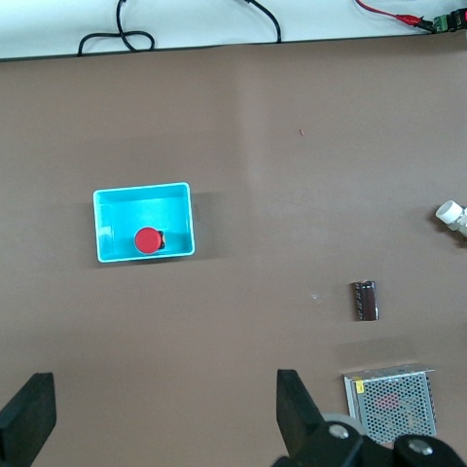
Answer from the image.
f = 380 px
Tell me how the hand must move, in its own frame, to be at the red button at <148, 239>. Left by 53 mm, up by 26 mm and forward by 384 mm
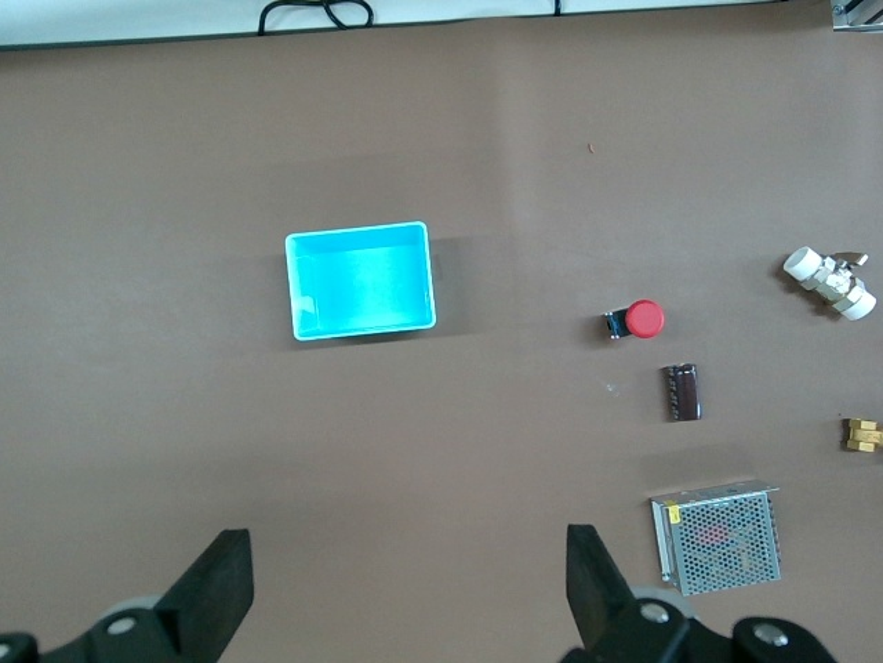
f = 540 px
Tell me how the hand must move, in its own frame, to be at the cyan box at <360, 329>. Left by 85 mm, up by 33 mm and forward by 434 mm
